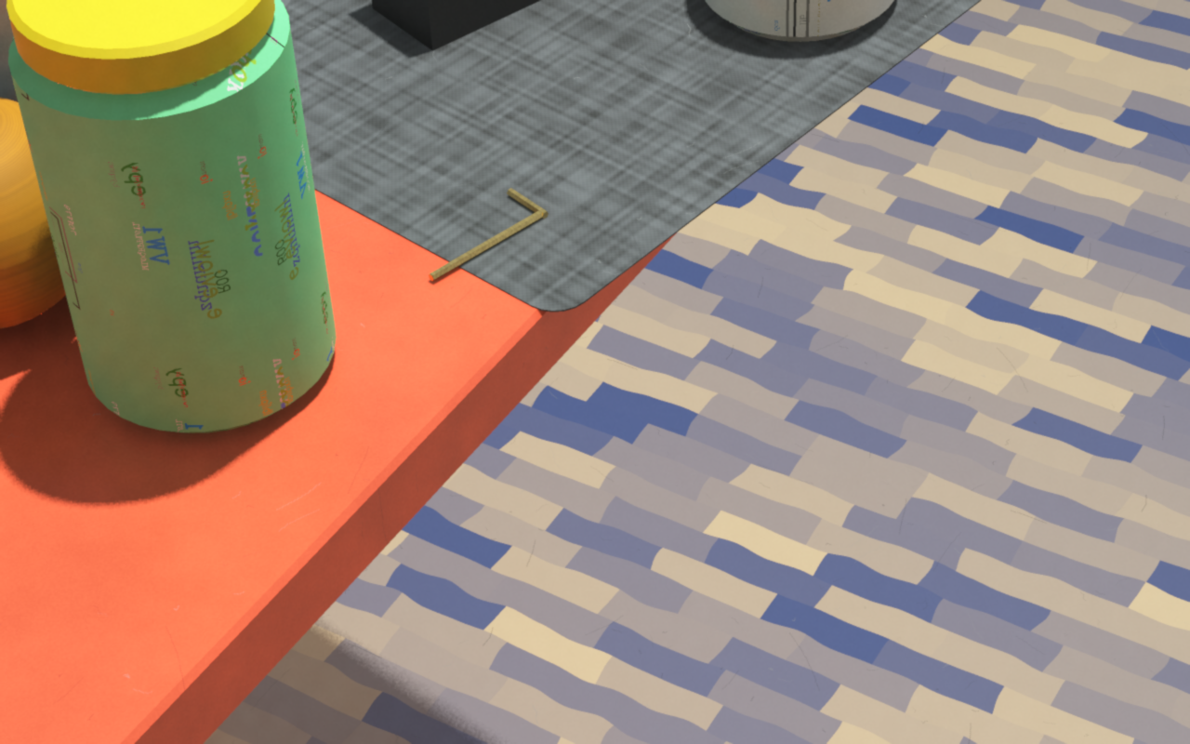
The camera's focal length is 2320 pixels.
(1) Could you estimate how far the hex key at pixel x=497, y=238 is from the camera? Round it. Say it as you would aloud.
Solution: seventy-nine centimetres
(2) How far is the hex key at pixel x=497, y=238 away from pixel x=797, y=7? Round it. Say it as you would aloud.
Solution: sixteen centimetres
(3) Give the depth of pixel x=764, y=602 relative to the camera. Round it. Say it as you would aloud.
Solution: one hundred seventy-one centimetres
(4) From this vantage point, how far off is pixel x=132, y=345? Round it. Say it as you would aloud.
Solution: seventy centimetres
